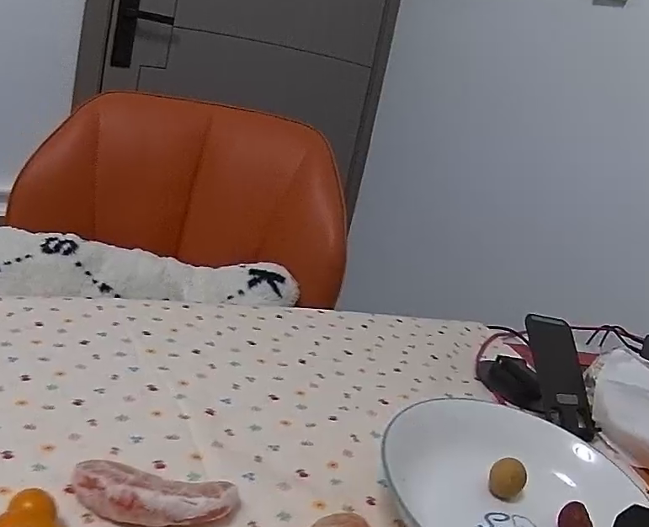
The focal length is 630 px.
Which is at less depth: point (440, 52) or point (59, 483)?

point (59, 483)

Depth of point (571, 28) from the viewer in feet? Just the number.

4.0

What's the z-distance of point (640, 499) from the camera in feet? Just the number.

1.2

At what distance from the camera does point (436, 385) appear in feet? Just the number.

1.8

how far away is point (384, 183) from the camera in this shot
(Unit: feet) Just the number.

6.1

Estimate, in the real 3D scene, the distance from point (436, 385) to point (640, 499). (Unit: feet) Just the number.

0.7

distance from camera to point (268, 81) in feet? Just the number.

5.8

